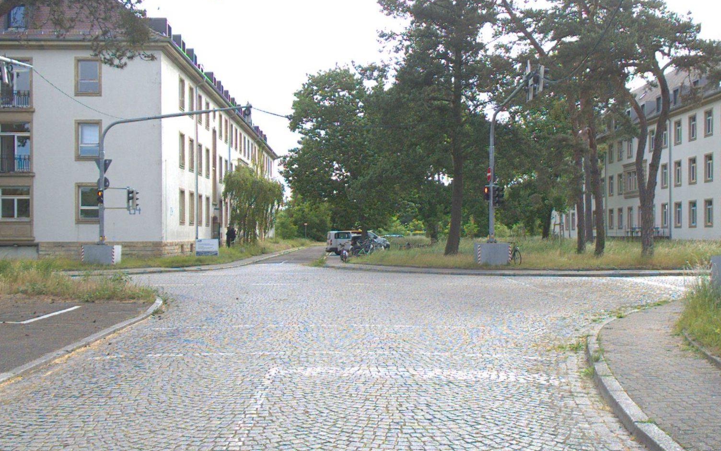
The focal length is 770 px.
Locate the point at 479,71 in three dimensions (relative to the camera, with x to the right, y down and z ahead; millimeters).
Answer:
(5869, -7190, 38015)

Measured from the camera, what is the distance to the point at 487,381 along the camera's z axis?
8304 millimetres

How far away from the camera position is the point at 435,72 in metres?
38.2

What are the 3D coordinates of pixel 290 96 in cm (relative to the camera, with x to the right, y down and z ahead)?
(-514, -901, 5687)

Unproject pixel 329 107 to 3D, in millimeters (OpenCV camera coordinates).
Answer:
(-2129, -7766, 53654)

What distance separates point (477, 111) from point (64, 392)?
122 ft

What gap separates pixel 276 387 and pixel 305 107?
4641 cm

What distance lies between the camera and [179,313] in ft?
52.3

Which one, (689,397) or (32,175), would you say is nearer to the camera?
(689,397)

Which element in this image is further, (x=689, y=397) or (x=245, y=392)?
(x=245, y=392)

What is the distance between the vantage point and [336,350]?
408 inches

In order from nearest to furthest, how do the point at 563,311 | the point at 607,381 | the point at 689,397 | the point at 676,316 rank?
the point at 689,397
the point at 607,381
the point at 676,316
the point at 563,311

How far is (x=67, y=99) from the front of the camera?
44894 mm

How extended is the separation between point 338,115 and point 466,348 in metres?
46.6

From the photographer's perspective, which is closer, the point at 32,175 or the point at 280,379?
the point at 280,379

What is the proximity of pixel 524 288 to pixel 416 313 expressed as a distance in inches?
311

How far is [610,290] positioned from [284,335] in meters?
13.0

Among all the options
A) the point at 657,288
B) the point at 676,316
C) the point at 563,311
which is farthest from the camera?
the point at 657,288

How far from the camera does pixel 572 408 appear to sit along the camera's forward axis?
7.25 m

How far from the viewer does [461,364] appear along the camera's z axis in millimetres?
9393

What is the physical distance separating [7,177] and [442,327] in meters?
38.5

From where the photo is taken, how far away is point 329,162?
52.1m

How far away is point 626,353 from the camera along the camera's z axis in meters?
9.78
